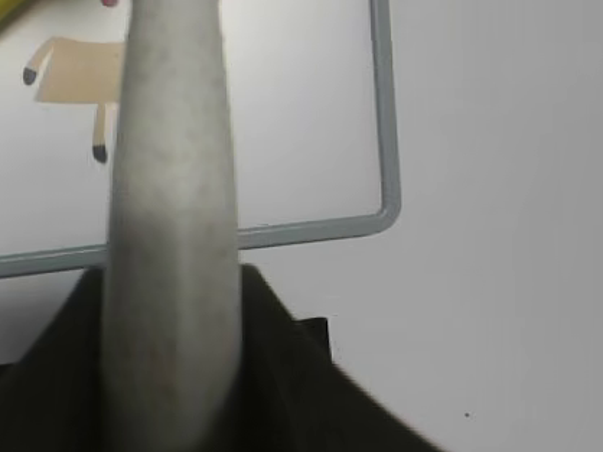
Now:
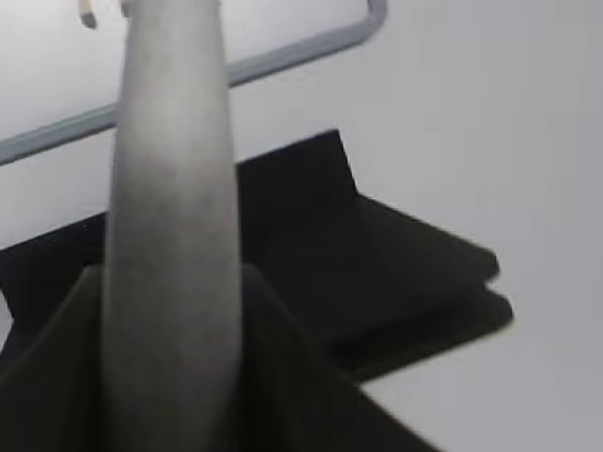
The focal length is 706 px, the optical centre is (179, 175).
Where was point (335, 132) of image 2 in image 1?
[323, 319]
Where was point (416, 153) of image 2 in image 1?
[402, 357]
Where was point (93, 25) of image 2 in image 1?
[102, 158]
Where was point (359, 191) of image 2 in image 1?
hidden
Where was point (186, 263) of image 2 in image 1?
moved
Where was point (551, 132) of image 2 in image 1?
[540, 363]
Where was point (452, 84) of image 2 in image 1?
[451, 294]
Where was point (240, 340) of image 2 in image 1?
on the gripper
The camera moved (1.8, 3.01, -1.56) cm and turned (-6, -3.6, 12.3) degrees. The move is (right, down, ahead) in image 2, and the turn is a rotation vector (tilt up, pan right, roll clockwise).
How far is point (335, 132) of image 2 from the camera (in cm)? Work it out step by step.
In image 1: (323, 319)
Lens distortion: small
Without the rotation = (323, 319) rotated by (6, 3.6, -12.3) degrees = (387, 207)
Parallax in y = 207 − 132 = 75 px
Pixels from centre = 207 − 175 = 32 px
Depth = (focal length × move down − pixels from centre × move ahead) ÷ parallax = (706 × 3.01 − 32 × (-1.56)) ÷ 75 = (2125.06 − (-49.92)) ÷ 75 = 2174.98 ÷ 75 = 29.0 cm
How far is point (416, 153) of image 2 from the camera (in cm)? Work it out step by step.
In image 1: (402, 357)
Lens distortion: small
Without the rotation = (402, 357) rotated by (6, 3.6, -12.3) degrees = (473, 228)
Parallax in y = 228 − 153 = 75 px
Pixels from centre = 228 − 175 = 53 px
Depth = (focal length × move down − pixels from centre × move ahead) ÷ parallax = (706 × 3.01 − 53 × (-1.56)) ÷ 75 = (2125.06 − (-82.68)) ÷ 75 = 2207.74 ÷ 75 = 29.4 cm
